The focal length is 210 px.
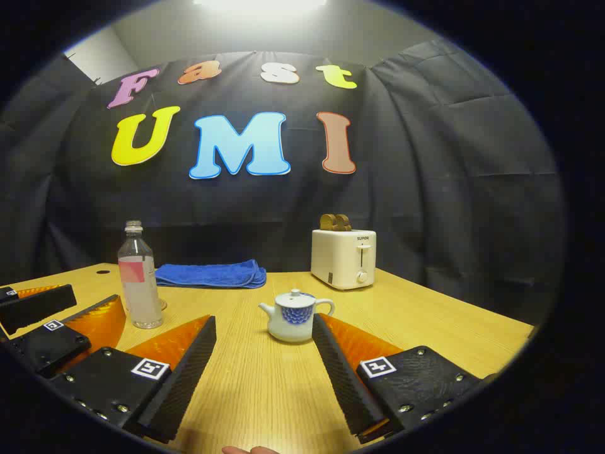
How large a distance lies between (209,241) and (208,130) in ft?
1.566

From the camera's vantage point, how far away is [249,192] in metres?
0.650

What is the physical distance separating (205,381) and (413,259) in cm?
76.9

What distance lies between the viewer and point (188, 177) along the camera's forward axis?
60.1cm

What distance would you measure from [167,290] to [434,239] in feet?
2.910

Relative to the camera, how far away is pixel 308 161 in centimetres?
70.0

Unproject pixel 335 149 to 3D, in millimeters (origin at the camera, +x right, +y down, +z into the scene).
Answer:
(141, -341, 730)

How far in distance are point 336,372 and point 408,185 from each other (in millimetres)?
801

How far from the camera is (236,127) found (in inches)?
25.20

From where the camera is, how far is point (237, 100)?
64.5 cm

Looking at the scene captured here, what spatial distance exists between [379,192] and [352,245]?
41.0 centimetres

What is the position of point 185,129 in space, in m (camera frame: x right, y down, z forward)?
(-0.424, -0.436, 0.593)

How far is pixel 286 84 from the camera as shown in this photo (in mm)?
693

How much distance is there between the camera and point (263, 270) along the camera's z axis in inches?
25.57

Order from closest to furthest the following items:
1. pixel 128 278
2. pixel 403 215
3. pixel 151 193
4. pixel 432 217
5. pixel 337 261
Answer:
pixel 128 278 → pixel 337 261 → pixel 151 193 → pixel 432 217 → pixel 403 215

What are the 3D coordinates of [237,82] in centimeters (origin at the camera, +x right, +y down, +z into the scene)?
(-24.2, -73.9, 64.9)

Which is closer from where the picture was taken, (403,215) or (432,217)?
(432,217)

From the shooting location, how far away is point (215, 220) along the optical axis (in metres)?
0.631

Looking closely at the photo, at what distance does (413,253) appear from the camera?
0.694 meters

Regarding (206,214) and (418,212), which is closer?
(206,214)

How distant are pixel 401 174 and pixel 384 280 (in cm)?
47.4

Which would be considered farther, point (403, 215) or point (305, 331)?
point (403, 215)

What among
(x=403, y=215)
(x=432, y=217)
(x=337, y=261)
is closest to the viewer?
(x=337, y=261)
